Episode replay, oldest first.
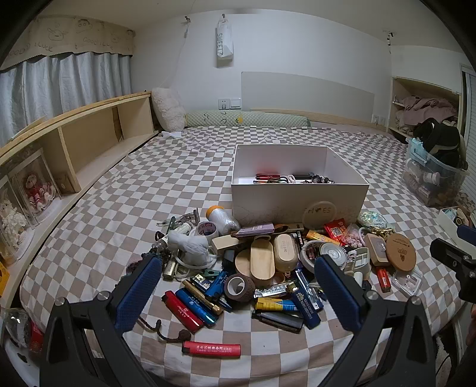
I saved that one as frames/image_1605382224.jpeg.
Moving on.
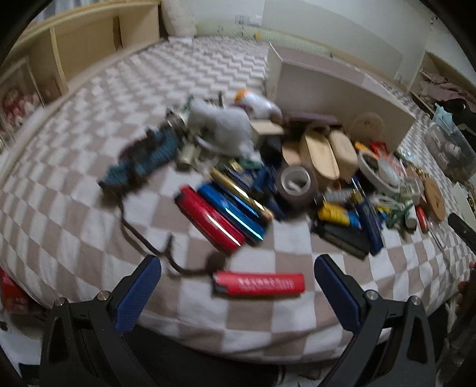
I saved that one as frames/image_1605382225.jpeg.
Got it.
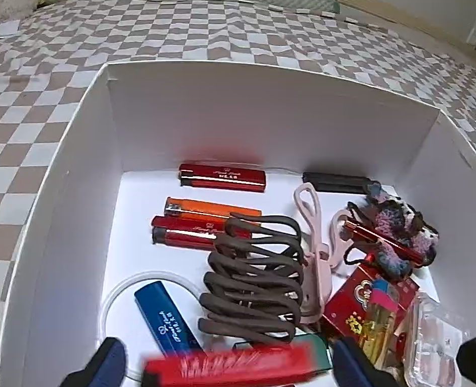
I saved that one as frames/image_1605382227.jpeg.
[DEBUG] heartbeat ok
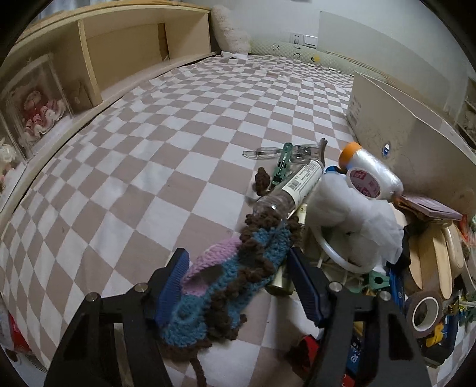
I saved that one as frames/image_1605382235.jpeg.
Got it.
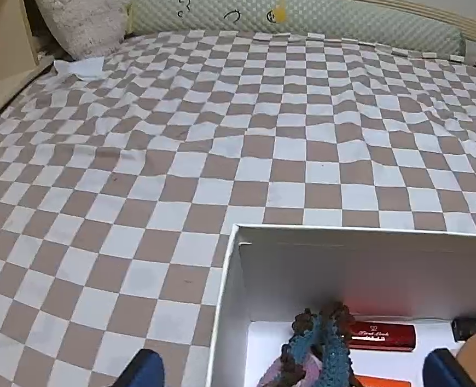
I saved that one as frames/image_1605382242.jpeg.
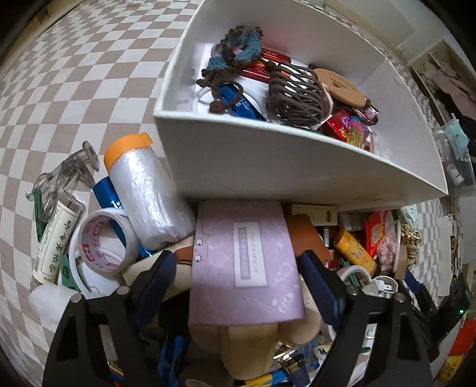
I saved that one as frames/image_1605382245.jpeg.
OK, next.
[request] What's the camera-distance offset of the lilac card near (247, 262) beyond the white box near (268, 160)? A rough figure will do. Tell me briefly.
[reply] Something like 4 cm.
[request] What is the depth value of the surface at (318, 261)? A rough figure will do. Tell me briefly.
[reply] Depth: 9 cm.
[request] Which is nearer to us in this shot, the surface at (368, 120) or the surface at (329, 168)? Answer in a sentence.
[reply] The surface at (329, 168) is nearer.
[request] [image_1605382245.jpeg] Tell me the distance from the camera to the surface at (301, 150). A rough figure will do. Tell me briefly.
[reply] 6 cm from the camera.
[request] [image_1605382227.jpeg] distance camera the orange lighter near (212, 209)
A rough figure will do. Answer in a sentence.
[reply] The orange lighter near (212, 209) sits about 25 cm away.
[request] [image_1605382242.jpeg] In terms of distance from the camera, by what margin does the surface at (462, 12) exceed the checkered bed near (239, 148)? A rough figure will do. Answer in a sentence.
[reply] The surface at (462, 12) sits 32 cm further back.
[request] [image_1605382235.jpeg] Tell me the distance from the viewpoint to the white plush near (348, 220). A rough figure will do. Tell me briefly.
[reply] Roughly 10 cm.
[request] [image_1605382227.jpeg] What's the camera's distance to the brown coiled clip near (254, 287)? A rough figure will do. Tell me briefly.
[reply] Close to 18 cm.
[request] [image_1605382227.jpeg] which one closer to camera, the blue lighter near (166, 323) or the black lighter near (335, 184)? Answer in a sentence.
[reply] The closer one is the blue lighter.
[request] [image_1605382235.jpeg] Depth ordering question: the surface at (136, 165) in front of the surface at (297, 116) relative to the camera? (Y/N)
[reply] Y
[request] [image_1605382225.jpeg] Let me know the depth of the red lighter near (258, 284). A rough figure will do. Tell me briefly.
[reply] Around 13 cm.
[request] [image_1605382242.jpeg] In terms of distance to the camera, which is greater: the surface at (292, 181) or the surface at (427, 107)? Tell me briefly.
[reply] the surface at (427, 107)
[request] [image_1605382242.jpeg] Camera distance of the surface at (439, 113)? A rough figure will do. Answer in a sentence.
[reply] I'd say 49 cm.
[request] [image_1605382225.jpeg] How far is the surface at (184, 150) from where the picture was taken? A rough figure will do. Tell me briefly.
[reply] About 20 cm.
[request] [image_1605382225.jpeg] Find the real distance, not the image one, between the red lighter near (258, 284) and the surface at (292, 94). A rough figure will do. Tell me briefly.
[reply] roughly 27 cm
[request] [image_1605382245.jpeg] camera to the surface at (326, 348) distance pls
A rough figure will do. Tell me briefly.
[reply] Depth: 14 cm.
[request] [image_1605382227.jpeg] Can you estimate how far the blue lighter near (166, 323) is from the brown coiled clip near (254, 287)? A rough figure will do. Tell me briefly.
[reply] Somewhere around 6 cm.
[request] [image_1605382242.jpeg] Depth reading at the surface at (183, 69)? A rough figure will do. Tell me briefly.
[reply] Approximately 62 cm.
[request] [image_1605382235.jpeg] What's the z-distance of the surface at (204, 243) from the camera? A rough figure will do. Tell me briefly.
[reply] Depth: 13 cm.
